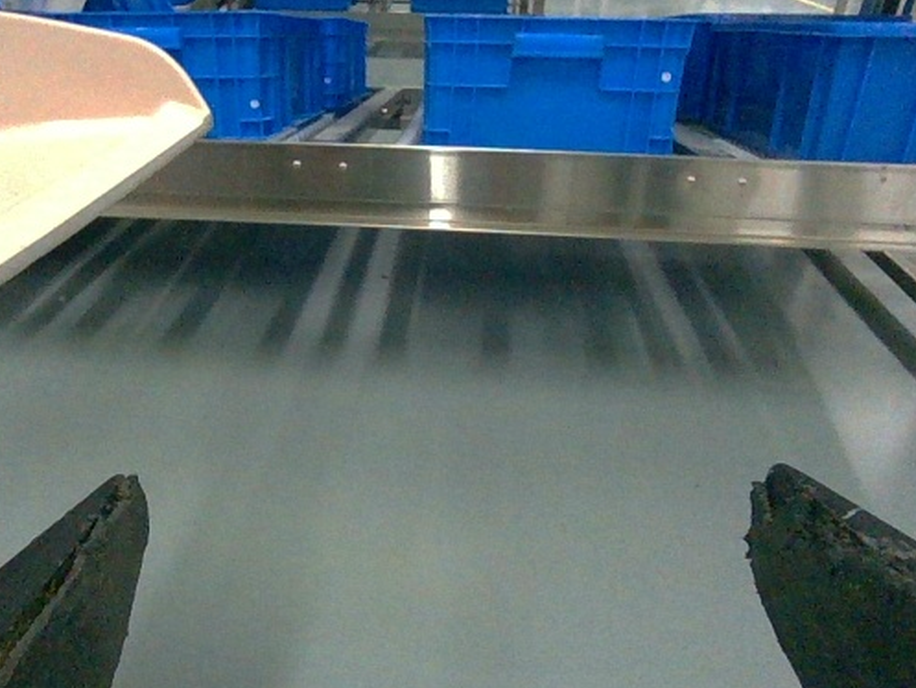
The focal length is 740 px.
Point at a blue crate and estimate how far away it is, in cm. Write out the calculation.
Position in the image: (537, 83)
Opposite edges: (426, 83), (679, 86)
Size in the image = sqrt((679 - 426)^2 + (86 - 83)^2) = 253 px
Real size ≈ 31.5 cm
Depth = focal length * real size / size in the image = 740 * 31.5 / 253 = 92.1 cm
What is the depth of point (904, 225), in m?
0.88
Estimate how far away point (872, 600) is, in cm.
7.7
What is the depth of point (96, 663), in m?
0.09
